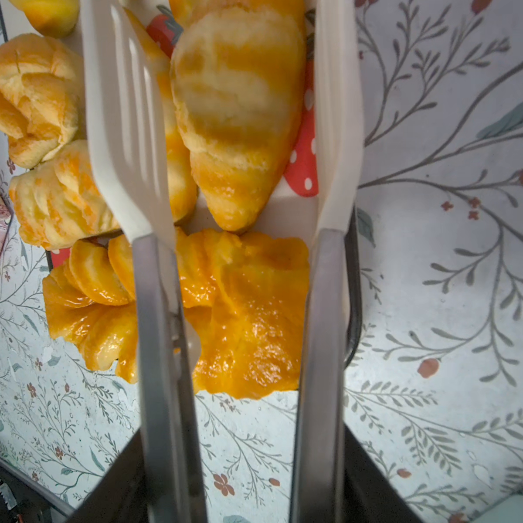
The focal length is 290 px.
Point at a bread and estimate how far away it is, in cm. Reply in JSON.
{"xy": [237, 73], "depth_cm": 12.2}
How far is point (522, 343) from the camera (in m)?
0.128
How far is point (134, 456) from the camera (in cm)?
7.0
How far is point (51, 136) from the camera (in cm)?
20.1
